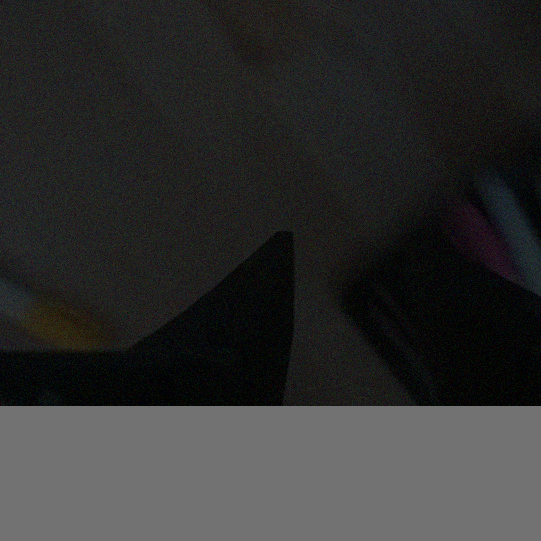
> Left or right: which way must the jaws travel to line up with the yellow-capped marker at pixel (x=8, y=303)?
Going by the photo, left.
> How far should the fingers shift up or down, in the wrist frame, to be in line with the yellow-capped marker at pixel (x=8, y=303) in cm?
Should be 6.8 centimetres down.
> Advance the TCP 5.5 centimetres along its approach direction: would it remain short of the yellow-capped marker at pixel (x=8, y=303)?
Yes
